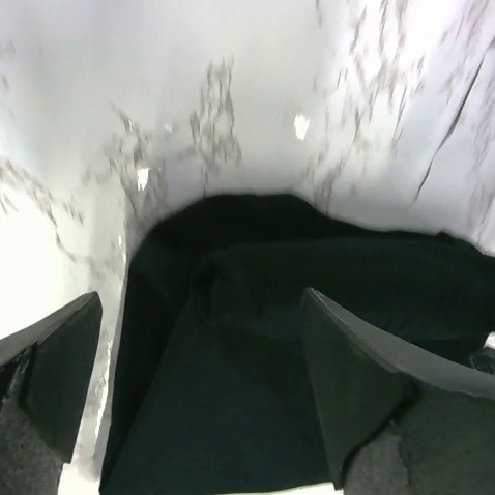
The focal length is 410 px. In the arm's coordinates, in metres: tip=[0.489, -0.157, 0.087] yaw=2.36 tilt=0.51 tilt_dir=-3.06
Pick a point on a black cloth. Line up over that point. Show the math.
Black cloth: at (214, 412)
Spot straight below the gripper: (153, 224)
Offset right in the picture: about 0.026 m
Offset up in the picture: about -0.121 m
Picture right, in the arm's axes = (cos(yaw), sin(yaw)) = (cos(2.36), sin(2.36)) = (-0.710, 0.704)
Picture up, in the arm's axes = (-sin(yaw), cos(yaw)) = (-0.704, -0.710)
Move = offset right * picture right + offset up * picture up = 0.026 * (-0.710, 0.704) + (-0.121) * (-0.704, -0.710) = (0.067, 0.104) m
New position = tip + move = (0.489, -0.157) + (0.067, 0.104) = (0.556, -0.053) m
Length of the move = sqrt(0.067^2 + 0.104^2) = 0.124 m
Lined up already (within 0.02 m)? 0.124 >= 0.02, so no
